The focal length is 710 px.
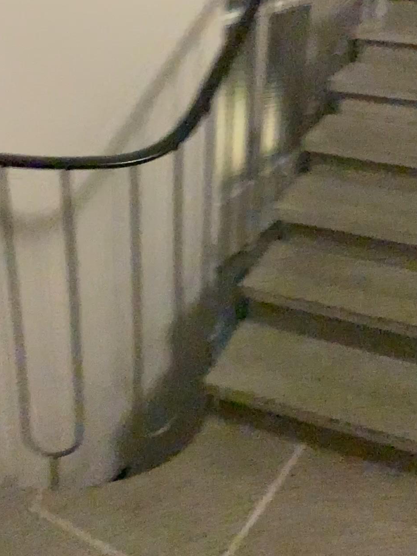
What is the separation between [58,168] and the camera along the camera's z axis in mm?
1652

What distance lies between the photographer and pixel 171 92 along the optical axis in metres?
2.29

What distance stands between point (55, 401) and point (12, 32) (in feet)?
3.61

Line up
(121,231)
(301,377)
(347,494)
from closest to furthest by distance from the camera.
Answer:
(347,494), (301,377), (121,231)

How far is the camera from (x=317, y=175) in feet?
8.34

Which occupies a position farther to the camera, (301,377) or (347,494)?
(301,377)

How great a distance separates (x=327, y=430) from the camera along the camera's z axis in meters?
2.07

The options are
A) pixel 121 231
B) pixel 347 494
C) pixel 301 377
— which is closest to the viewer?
pixel 347 494

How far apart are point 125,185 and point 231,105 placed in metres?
0.63

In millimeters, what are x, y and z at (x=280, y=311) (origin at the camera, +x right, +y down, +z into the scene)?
(246, 112, 2402)

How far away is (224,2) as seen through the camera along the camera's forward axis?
8.12 feet

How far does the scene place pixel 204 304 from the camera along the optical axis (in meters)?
2.86

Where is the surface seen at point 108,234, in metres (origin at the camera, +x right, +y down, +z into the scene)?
(-0.31, -0.13, 2.21)

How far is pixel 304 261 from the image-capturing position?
2391 millimetres

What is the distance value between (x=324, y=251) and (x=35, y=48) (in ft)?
3.92

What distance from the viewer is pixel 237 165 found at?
266 cm

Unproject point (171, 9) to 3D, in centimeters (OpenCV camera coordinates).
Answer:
(-12, -84, 216)

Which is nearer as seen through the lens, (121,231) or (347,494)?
(347,494)

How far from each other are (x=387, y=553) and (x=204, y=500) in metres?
0.47

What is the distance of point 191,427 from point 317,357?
0.95 meters

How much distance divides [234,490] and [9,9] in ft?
4.37

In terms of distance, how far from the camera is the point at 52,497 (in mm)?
1899
